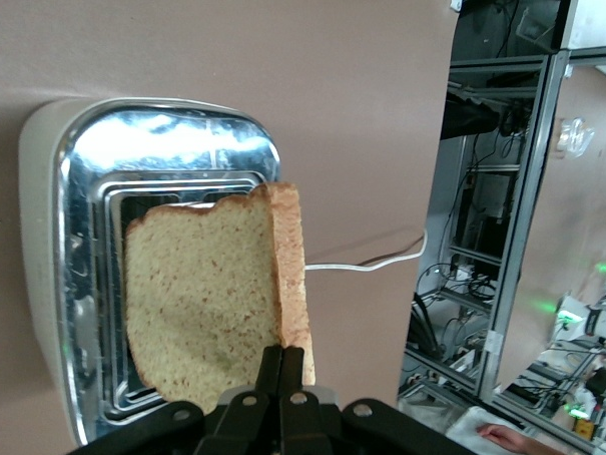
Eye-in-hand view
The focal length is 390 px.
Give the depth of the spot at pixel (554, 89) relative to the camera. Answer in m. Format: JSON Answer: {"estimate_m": 1.107}
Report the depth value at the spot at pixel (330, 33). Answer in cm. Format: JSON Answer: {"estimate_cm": 51.1}
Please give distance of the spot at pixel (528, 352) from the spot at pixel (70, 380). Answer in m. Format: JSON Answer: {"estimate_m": 1.701}
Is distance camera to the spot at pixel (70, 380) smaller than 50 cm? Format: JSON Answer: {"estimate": true}
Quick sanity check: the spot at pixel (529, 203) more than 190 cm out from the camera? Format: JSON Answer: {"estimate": false}
